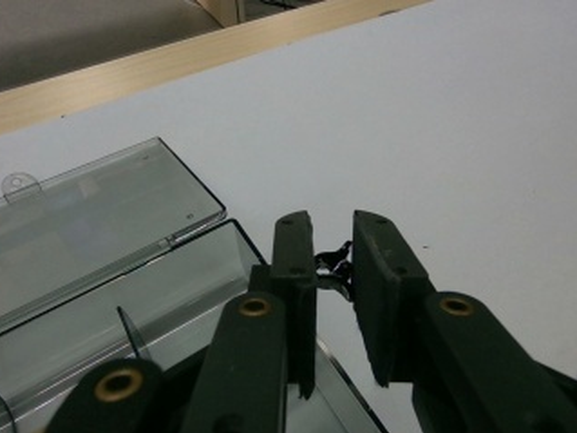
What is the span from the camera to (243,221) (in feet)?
0.76

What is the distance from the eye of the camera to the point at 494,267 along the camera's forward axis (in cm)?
21.4

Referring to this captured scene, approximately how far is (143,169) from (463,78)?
271mm

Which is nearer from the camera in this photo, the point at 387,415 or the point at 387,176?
the point at 387,415

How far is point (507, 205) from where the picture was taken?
0.24 meters

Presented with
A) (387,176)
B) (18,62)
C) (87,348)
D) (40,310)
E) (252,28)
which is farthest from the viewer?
(18,62)

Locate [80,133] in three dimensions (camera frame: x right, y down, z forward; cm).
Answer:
(-14.8, -5.9, 28.1)

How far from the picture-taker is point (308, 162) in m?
0.26

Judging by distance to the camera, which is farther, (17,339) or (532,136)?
(532,136)

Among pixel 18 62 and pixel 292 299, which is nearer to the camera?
pixel 292 299

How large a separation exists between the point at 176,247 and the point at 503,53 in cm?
35.5

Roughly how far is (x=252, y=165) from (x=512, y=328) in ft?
0.58

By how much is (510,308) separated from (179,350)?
16.7 centimetres

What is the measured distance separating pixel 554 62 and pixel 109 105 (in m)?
0.39

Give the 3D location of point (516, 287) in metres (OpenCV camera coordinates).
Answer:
(0.122, 0.038, 0.206)

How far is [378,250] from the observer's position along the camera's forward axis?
8.5cm

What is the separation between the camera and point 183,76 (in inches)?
13.71

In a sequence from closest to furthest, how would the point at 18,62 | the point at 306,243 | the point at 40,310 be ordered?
the point at 306,243 < the point at 40,310 < the point at 18,62

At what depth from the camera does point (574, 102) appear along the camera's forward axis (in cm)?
31.3

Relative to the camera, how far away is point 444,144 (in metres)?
0.28

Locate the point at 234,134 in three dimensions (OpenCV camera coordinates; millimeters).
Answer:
(-39, -58, 281)

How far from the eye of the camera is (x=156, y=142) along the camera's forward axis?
27.2 cm
